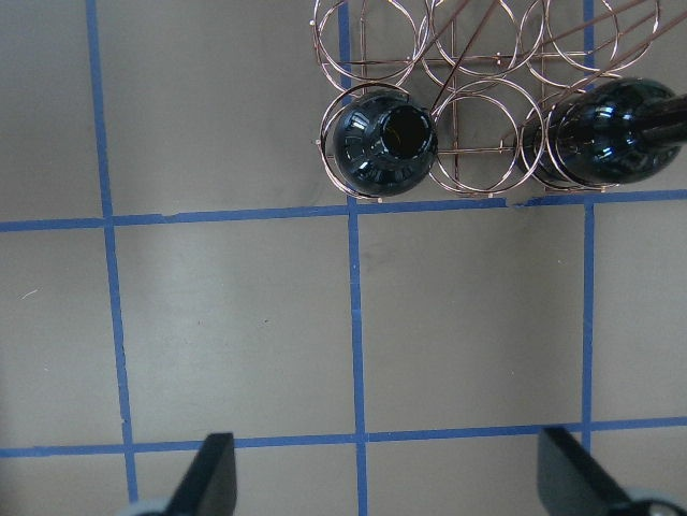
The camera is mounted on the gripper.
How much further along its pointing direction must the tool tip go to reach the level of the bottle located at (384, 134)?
8.9 cm.
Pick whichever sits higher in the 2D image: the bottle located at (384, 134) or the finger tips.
The bottle located at (384, 134).
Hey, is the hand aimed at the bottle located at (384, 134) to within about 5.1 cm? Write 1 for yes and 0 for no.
0
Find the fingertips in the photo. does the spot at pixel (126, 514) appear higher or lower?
Lower.
